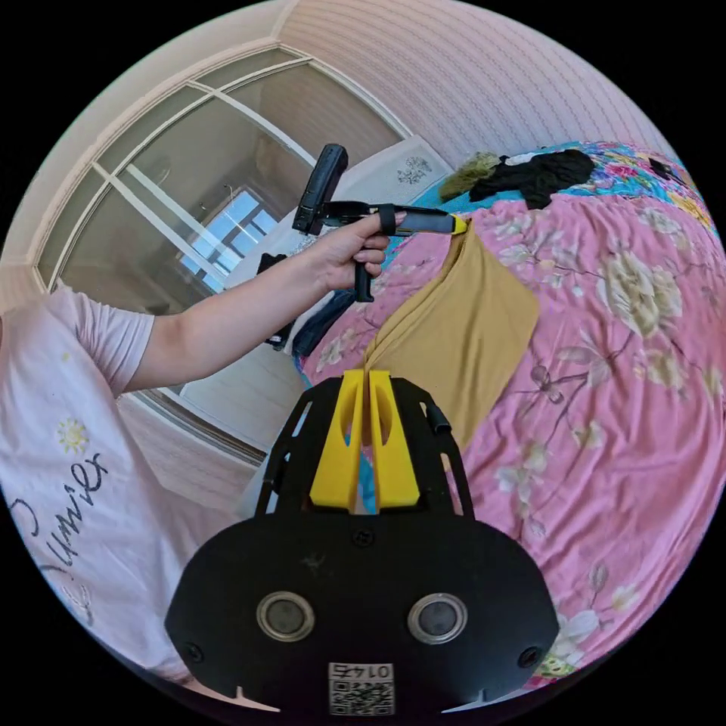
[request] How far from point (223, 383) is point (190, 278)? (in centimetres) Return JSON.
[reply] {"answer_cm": 68.6}
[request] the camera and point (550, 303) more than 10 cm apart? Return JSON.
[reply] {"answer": true}
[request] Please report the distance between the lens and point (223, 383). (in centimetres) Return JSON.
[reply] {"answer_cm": 118.0}
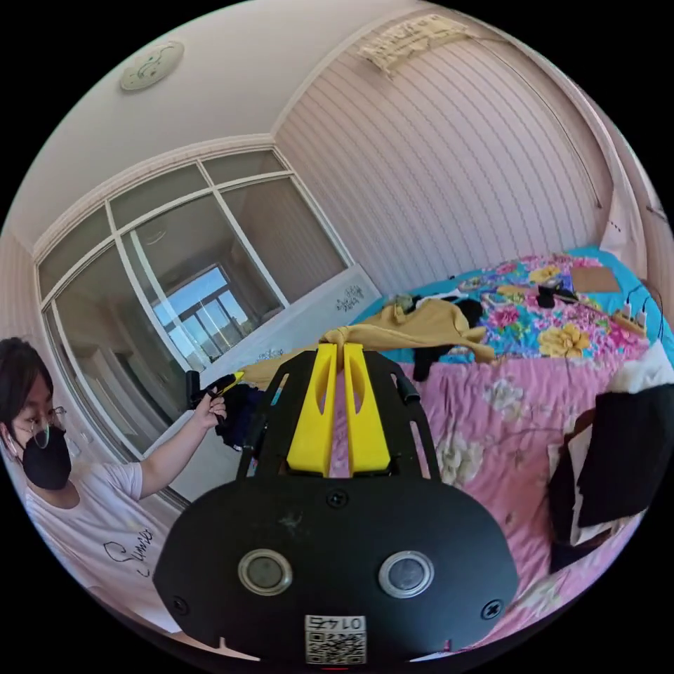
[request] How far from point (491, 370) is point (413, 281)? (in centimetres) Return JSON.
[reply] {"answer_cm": 137.4}
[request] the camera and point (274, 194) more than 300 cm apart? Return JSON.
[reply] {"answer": false}
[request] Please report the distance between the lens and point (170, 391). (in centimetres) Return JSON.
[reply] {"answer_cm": 111.9}
